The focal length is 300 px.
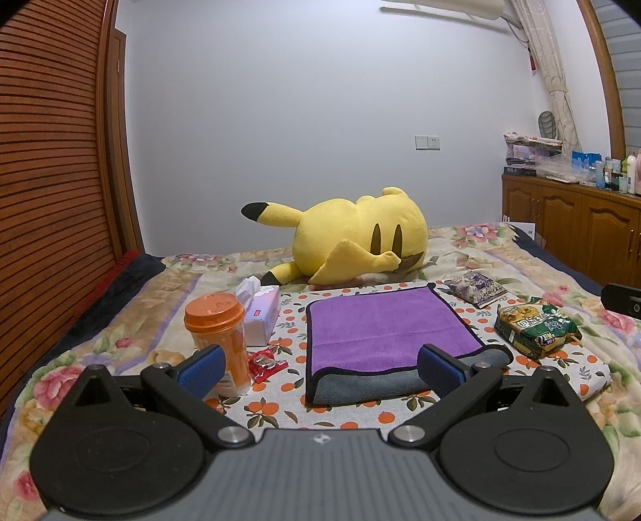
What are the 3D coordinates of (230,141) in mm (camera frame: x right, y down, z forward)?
(-590, -875, 1701)

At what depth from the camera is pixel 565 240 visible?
1.281m

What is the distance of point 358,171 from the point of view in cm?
181.7

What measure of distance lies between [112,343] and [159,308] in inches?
6.97

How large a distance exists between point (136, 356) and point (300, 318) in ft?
1.179

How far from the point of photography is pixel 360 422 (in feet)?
1.122

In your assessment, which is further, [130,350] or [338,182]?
[338,182]

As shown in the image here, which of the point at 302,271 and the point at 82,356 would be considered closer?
the point at 82,356

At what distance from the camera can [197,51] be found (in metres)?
1.440

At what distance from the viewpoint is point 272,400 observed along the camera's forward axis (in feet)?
1.287

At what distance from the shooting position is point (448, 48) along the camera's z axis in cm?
149.5

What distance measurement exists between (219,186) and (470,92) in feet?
6.128

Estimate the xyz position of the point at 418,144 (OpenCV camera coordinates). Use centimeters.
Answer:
(62.5, -88.6, 176.0)

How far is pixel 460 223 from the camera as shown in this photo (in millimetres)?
1964

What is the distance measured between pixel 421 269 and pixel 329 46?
162.4 centimetres

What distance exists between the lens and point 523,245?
993 mm

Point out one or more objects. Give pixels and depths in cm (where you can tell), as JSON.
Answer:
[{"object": "orange cup", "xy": [218, 341]}, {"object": "red wrapper", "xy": [264, 362], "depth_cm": 45.9}, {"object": "purple towel", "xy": [381, 325], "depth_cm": 56.0}, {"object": "tissue box", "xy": [263, 310], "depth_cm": 53.9}, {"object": "green snack pack", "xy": [537, 328], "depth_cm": 41.0}, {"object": "yellow plush", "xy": [356, 240]}]

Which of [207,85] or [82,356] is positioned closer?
[82,356]
